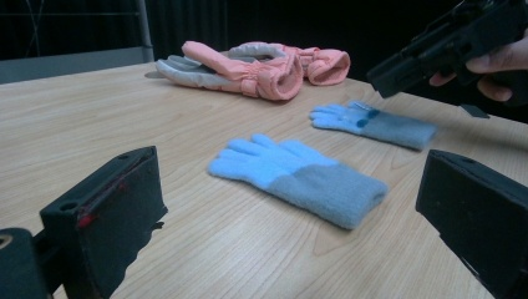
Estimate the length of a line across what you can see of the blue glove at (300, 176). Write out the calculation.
Actual size ≈ 13.5 cm
Endpoints: (226, 146), (374, 206)
Apparent size = √((374 - 226)² + (206 - 146)²) = 160 px
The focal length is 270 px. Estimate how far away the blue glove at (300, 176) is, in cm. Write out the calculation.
Distance from the camera = focal length × actual size / apparent size = 270 × 13.5 / 160 = 22.8 cm
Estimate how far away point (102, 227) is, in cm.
6.4
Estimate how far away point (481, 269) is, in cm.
6.8
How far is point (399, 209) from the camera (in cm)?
19.6
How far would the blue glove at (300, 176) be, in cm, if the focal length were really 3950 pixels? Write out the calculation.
Distance from the camera = focal length × actual size / apparent size = 3950 × 13.5 / 160 = 333.3 cm
